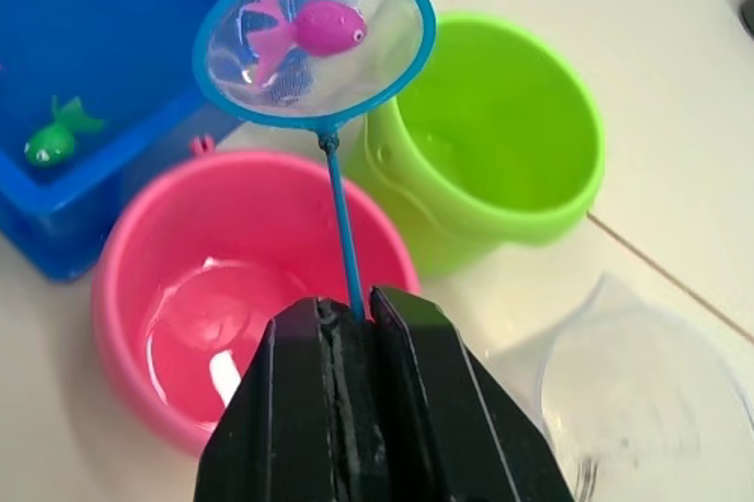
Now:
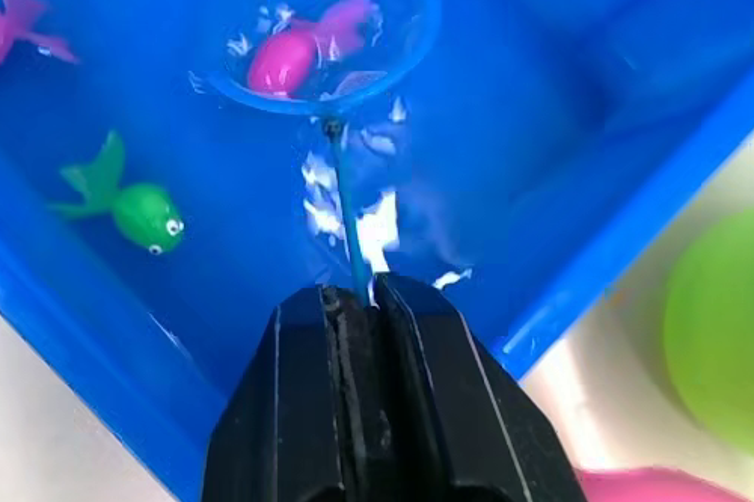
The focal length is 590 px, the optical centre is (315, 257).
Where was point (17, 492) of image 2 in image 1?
out of view
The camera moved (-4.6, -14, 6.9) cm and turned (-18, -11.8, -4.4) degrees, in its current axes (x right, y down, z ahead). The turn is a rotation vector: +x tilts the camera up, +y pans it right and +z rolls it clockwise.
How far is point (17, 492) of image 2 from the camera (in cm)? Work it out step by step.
Match in image 1: out of view, so can't triangulate
Depth by eye ≈ 16.8 cm
